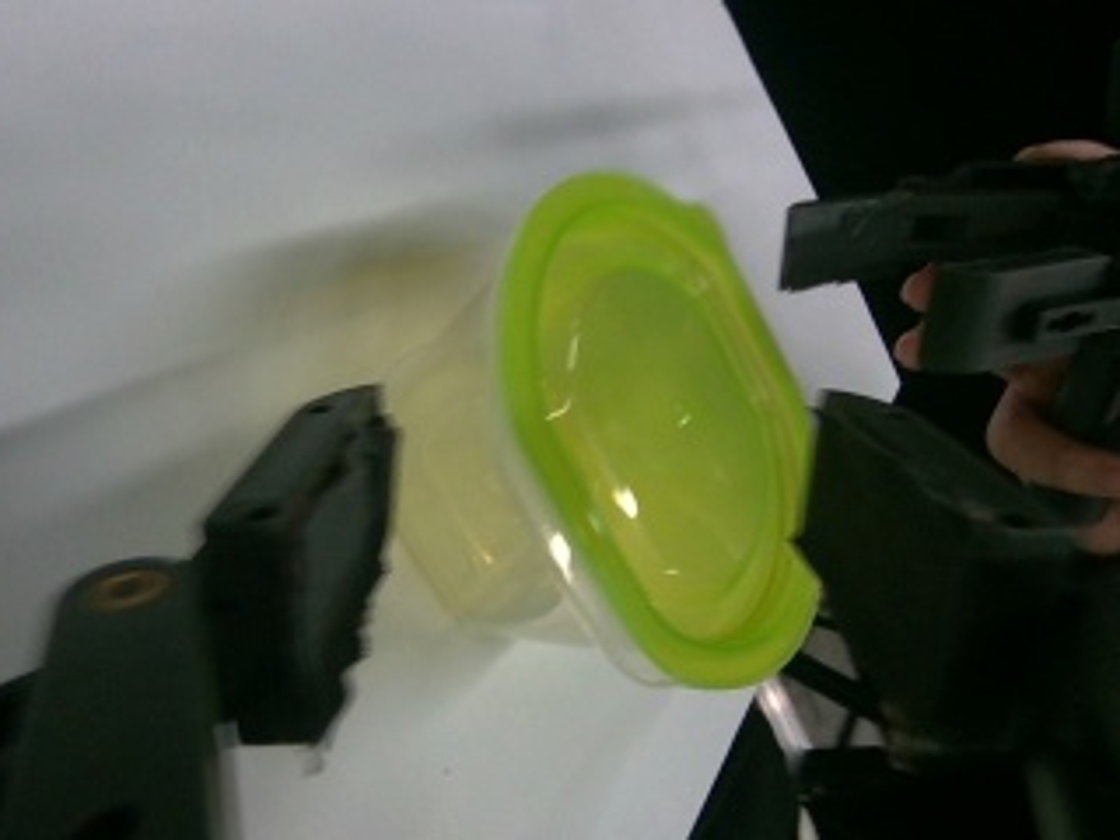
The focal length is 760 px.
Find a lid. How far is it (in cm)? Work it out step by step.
Pixel: (659, 418)
Edges: (569, 180), (757, 681)
Size in pixels = √((757 - 569)² + (681 - 180)²) = 535 px
Actual size ≈ 10.1 cm
Distance = focal length × actual size / size in pixels = 760 × 10.1 / 535 = 14.3 cm
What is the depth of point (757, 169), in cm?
39.9
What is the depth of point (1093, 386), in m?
0.223
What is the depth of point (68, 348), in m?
0.131
